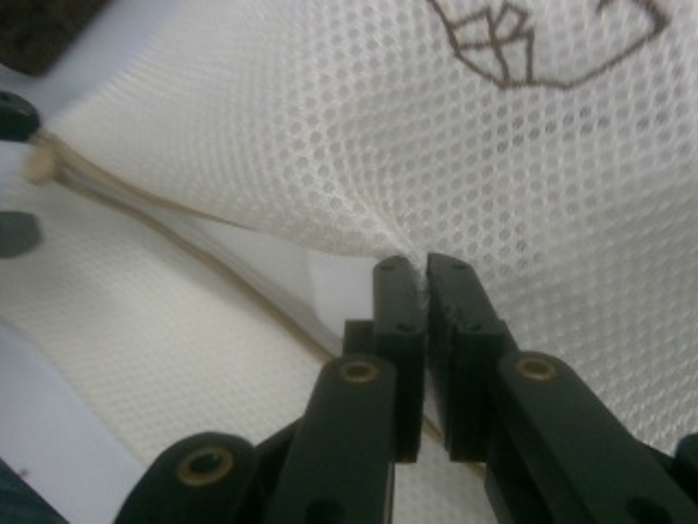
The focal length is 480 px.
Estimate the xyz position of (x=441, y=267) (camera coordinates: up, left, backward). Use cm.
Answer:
(-0.1, -1.9, -9.6)

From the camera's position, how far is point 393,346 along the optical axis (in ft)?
0.248

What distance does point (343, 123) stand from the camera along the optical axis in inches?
4.65

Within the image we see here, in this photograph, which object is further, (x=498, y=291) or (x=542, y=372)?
(x=498, y=291)

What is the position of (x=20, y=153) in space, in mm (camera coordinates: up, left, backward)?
(54, 162, -243)

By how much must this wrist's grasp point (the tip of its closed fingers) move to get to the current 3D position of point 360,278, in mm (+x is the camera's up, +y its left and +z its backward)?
(2, 12, -13)

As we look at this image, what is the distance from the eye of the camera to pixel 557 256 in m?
0.113

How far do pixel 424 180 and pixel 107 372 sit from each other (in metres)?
0.147

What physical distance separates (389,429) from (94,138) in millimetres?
176

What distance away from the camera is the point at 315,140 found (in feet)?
0.391

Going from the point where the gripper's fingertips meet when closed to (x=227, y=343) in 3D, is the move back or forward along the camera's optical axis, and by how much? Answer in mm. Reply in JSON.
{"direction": "forward", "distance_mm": 69}

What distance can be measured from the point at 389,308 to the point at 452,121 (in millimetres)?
60

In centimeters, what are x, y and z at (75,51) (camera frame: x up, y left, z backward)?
(11.2, 14.5, -25.8)

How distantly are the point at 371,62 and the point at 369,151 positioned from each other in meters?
0.021

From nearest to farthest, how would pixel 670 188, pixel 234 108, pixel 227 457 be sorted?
pixel 227 457
pixel 670 188
pixel 234 108

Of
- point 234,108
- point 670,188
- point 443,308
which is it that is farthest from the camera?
point 234,108

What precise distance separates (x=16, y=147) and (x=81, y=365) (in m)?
0.126

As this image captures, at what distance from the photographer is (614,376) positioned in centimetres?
11.7

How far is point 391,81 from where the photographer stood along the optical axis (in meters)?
0.116

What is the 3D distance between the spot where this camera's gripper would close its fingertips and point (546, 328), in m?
0.037

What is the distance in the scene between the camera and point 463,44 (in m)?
0.113

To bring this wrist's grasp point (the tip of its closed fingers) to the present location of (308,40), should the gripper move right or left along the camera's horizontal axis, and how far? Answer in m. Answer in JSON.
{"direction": "left", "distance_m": 0.025}

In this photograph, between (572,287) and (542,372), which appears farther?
(572,287)

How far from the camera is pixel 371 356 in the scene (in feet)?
0.235

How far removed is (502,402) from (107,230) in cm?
18.9

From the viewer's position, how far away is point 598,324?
11.6 centimetres

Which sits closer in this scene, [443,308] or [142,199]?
[443,308]
